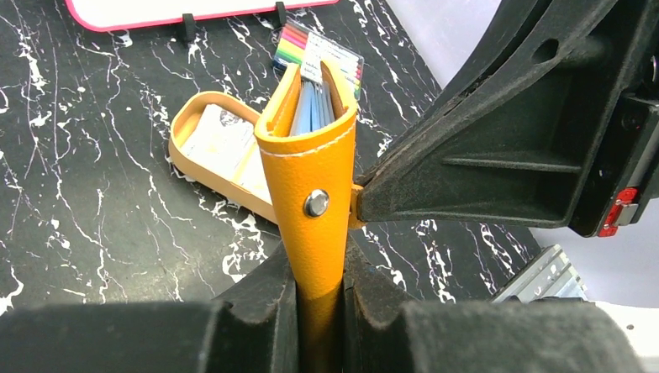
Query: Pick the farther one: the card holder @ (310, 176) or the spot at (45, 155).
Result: the spot at (45, 155)
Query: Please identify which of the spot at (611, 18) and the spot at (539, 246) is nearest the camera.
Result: the spot at (611, 18)
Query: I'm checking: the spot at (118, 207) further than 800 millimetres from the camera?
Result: no
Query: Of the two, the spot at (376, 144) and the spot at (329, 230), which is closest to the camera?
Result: the spot at (329, 230)
